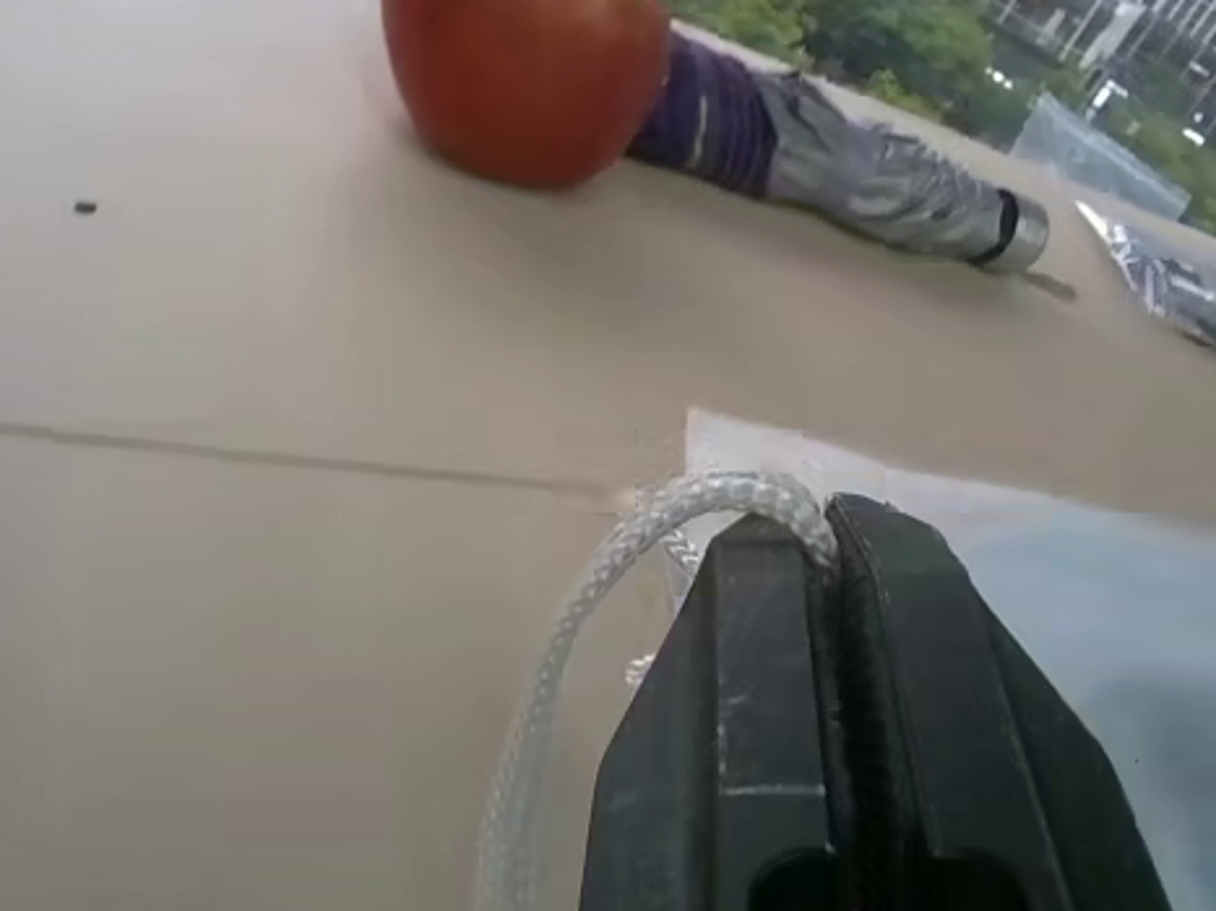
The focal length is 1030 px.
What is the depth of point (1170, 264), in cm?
55.6
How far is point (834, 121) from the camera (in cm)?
37.9
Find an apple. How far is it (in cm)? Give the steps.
Location: (524, 22)
Edge pixels: (384, 27), (667, 27)
Apparent size = 667 - 384 = 283 px
Real size ≈ 7.7 cm
Depth = focal length × real size / apparent size = 1030 × 7.7 / 283 = 28.0 cm
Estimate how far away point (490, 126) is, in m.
0.279
